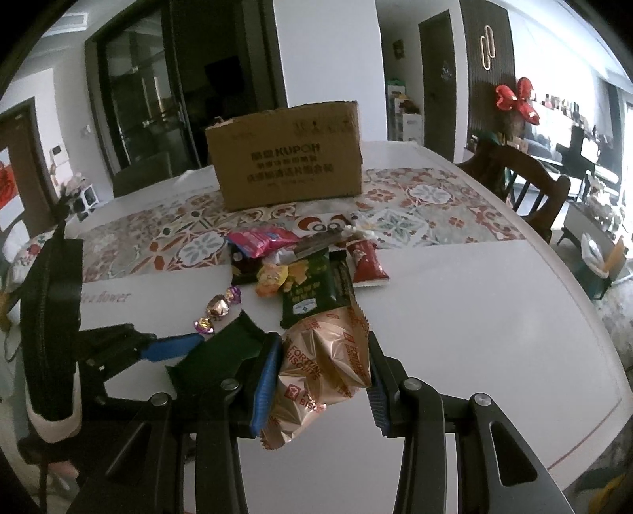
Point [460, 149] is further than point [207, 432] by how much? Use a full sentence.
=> Seen from the camera, point [460, 149] lies further off than point [207, 432] by about 2.064 m.
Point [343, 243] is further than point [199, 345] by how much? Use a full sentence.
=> Seen from the camera, point [343, 243] lies further off than point [199, 345] by about 0.095 m.
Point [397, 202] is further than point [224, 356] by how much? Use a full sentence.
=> Seen from the camera, point [397, 202] lies further off than point [224, 356] by about 0.183 m.
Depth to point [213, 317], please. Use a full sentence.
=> Point [213, 317] is at a depth of 0.208 m.
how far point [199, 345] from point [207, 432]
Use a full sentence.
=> The segment joining point [199, 345] and point [207, 432] has a length of 0.150 m.
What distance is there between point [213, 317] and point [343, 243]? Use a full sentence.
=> The segment joining point [213, 317] and point [343, 243] has a length of 0.161 m.
